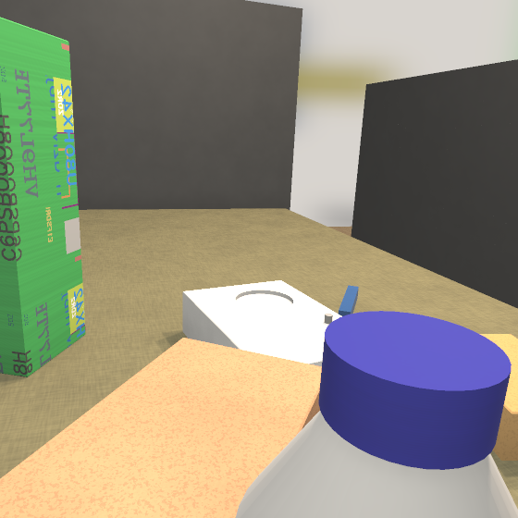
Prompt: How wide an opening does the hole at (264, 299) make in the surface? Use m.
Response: 0.049

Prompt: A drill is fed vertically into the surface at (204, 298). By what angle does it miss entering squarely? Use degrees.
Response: 0

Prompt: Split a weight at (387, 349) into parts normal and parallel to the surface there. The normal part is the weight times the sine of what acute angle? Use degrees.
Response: 90

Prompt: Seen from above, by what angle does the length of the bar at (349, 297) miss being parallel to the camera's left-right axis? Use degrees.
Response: 73

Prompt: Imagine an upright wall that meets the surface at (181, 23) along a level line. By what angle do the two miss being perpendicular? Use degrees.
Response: 90

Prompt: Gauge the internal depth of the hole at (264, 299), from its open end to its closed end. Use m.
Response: 0.004

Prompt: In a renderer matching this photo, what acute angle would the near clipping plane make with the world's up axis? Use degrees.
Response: 15

